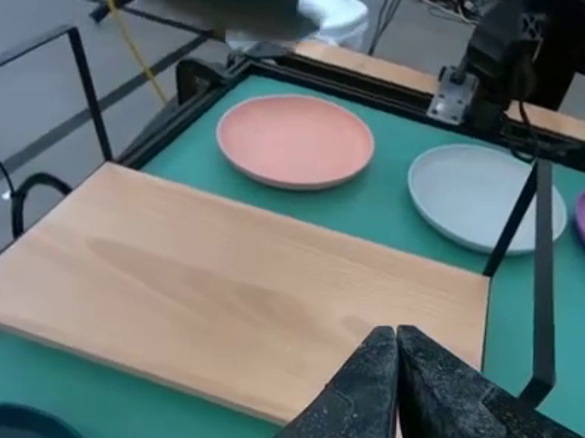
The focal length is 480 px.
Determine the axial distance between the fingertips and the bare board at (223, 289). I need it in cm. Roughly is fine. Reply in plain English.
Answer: Projected onto the approach axis, the distance from the fingertips to the bare board at (223, 289) comes to 27 centimetres.
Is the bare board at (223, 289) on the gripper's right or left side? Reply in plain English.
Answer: To line up with the bare board at (223, 289), the gripper must shift left.
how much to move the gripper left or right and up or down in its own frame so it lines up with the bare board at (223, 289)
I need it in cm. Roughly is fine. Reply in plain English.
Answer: The alignment correction needed for the bare board at (223, 289) in the gripper's frame is 12 centimetres left and 10 centimetres down.
